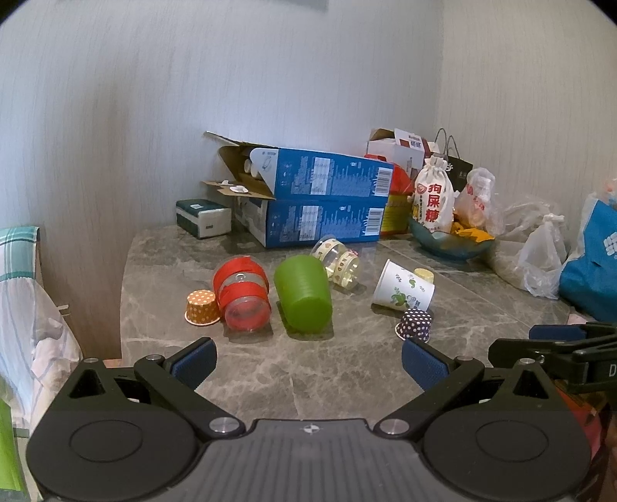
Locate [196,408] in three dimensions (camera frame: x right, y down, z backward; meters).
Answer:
(-0.029, 0.035, -0.064)

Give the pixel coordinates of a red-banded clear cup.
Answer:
(242, 292)

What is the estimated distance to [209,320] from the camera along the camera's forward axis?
1.107 feet

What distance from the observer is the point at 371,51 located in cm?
74.8

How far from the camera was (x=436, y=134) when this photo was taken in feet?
3.398

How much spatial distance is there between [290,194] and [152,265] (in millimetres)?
294

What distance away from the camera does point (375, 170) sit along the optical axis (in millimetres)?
625

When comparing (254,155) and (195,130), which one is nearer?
(254,155)

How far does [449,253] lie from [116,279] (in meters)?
0.858

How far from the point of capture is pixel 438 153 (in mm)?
924

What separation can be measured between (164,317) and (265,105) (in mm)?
621

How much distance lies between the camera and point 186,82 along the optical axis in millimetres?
548

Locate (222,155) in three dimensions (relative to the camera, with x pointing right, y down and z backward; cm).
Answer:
(-22.1, -30.3, -67.8)

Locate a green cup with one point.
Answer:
[304,294]

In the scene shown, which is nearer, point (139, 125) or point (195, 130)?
point (139, 125)

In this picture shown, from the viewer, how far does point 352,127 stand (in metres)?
0.847

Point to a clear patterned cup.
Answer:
(338, 260)

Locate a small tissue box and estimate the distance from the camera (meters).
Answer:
[203, 217], 0.586 meters

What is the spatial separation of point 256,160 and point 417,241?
490 millimetres

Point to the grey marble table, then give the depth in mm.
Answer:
[347, 371], 294 mm

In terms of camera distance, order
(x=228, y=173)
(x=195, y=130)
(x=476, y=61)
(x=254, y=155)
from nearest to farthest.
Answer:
(x=254, y=155), (x=195, y=130), (x=228, y=173), (x=476, y=61)

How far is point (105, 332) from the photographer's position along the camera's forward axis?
27.07 inches
